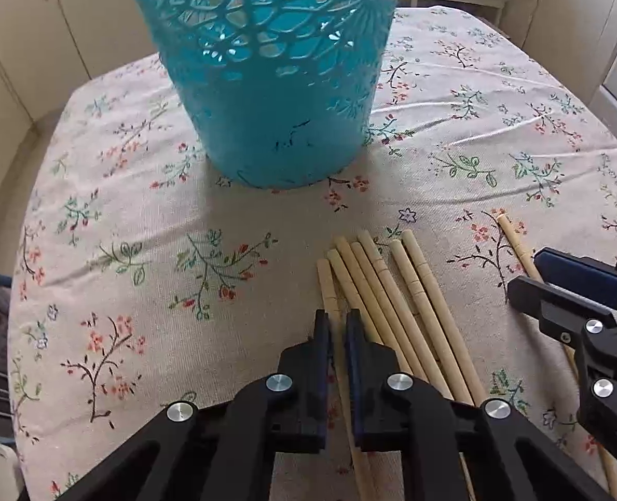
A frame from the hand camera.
The floral worktop seen at (127, 265) farther than the turquoise basket seen at (272, 58) by?
Looks like 5.3 cm.

Is point (596, 184) at a shallower depth than point (309, 419)?
nope

Depth reading at point (103, 149)?
Point (103, 149) sits about 19.7 cm away.

What's the camera's distance to point (274, 169)?
The depth is 15.5 cm.

Tell me how far into the scene point (360, 182) sits, measured from the camera.
Around 16.9 cm.

